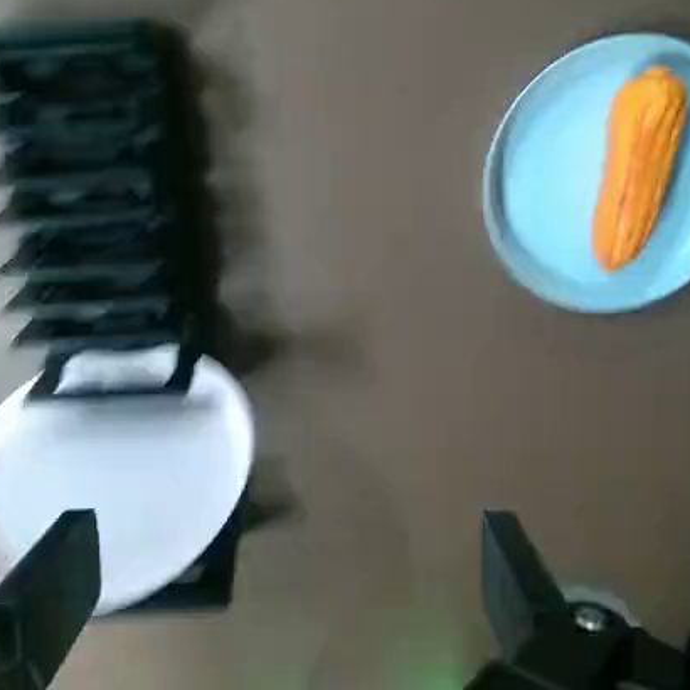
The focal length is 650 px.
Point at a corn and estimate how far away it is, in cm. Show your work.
Location: (640, 165)
Edge pixels: (617, 270), (658, 65)
Size in pixels = √((658 - 617)² + (270 - 65)²) = 209 px
Physical size ≈ 13.4 cm
Distance from the camera = focal length × physical size / size in pixels = 650 × 13.4 / 209 = 41.7 cm
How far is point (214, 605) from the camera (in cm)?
46.8
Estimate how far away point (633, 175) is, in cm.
41.6
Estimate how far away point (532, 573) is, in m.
0.112
